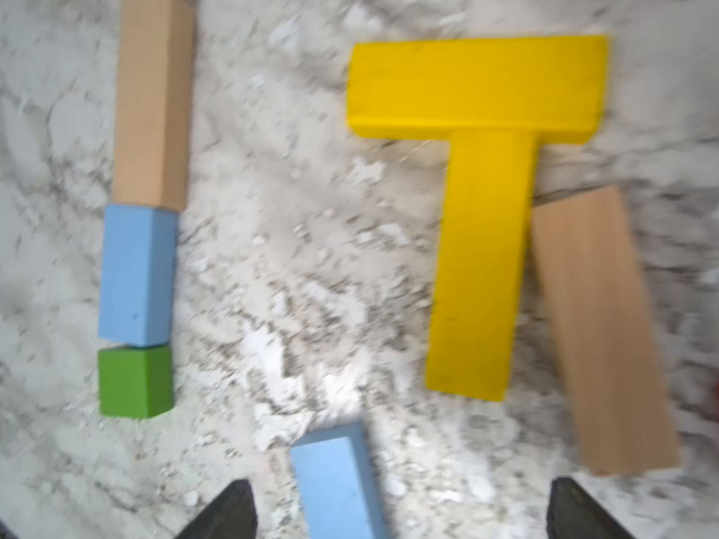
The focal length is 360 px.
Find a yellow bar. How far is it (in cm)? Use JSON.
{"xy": [492, 167], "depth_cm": 13.1}
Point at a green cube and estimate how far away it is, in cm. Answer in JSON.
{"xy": [135, 372], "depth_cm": 17.0}
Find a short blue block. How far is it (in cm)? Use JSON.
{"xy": [330, 453], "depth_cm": 14.8}
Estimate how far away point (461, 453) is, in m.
0.150
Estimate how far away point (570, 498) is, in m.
0.090
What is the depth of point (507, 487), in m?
0.146
